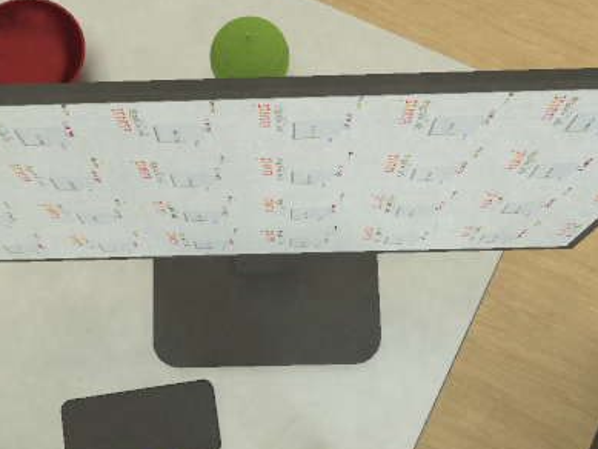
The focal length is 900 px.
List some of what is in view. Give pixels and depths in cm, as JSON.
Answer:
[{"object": "bowl", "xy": [25, 45], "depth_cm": 95.1}, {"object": "phone", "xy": [140, 426], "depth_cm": 83.5}]

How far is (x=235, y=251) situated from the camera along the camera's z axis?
76.2cm

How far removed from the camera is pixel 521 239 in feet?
2.465

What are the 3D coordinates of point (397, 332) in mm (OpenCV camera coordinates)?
(95, 105, 873)

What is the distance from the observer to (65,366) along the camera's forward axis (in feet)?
2.815

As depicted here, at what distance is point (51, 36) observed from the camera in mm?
952

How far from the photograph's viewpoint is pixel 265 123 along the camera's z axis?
507mm

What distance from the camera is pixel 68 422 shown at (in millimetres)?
834

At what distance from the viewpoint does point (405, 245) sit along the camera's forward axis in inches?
29.88

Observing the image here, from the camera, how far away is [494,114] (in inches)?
19.92
